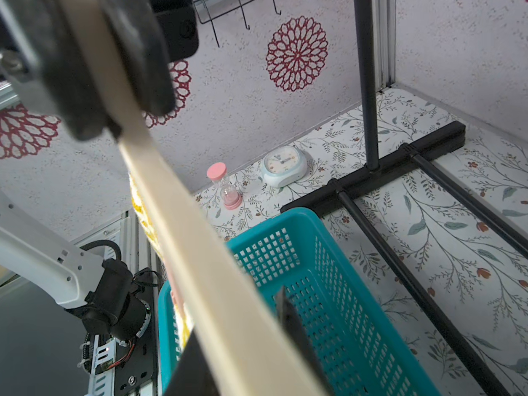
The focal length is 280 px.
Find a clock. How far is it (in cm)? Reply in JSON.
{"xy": [284, 165], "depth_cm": 65.1}
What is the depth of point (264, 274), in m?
0.47
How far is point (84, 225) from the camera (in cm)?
74.9
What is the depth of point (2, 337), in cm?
60.9
